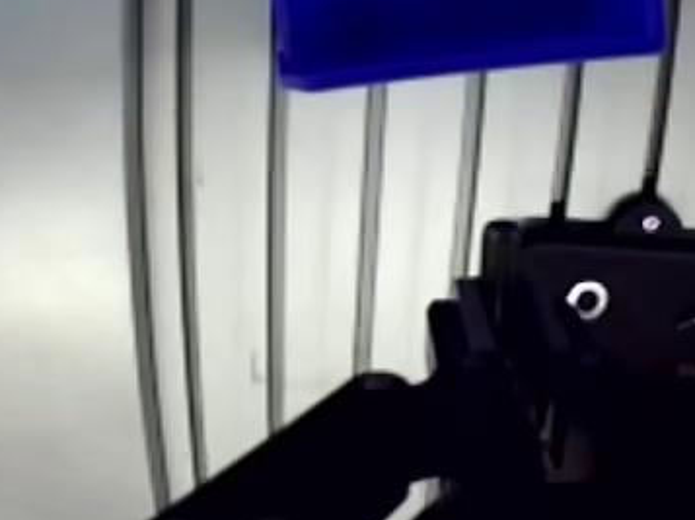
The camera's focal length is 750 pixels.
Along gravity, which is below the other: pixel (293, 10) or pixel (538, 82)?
pixel (538, 82)
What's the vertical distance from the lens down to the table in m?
0.371
